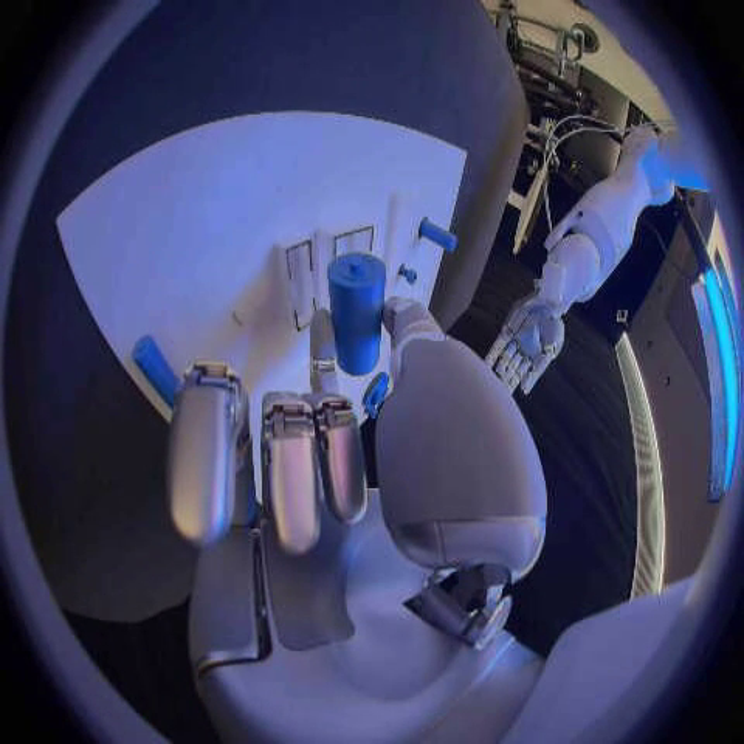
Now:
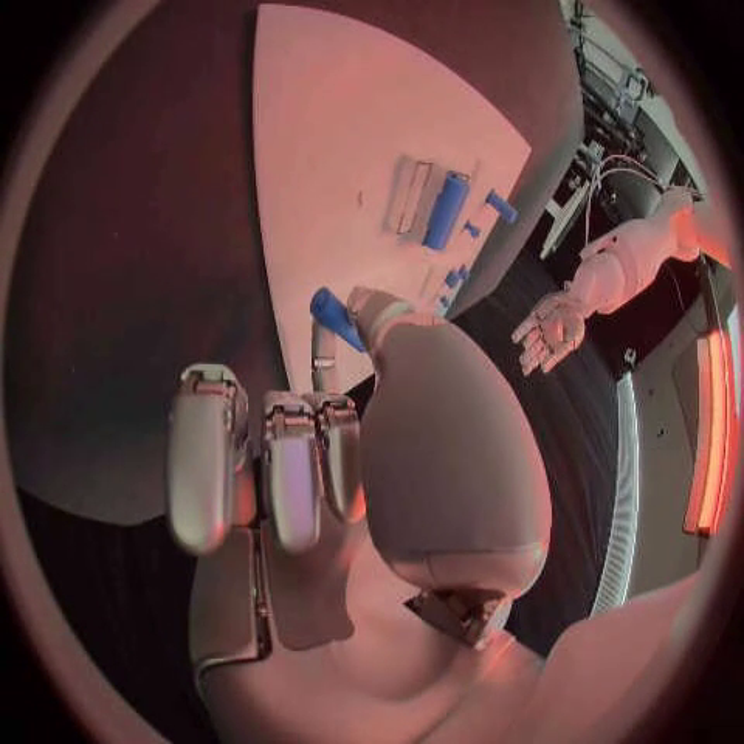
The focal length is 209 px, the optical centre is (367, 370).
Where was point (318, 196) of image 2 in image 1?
[188, 340]
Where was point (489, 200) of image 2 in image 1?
[422, 232]
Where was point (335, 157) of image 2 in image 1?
[188, 297]
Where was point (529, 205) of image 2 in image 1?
[483, 211]
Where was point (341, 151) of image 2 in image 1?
[192, 288]
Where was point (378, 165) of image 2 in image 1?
[244, 274]
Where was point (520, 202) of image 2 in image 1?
[470, 213]
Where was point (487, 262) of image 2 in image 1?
[449, 288]
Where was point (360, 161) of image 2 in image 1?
[219, 284]
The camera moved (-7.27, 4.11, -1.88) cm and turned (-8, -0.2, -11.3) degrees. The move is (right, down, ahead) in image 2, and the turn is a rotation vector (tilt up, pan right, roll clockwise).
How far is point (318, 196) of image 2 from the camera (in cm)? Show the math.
Match in image 1: (188, 340)
Lens distortion: too large to triangulate
Estimated depth ≈ 11.6 cm
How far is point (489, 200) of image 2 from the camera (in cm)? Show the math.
Match in image 1: (422, 232)
Lens distortion: too large to triangulate
Estimated depth ≈ 21.8 cm
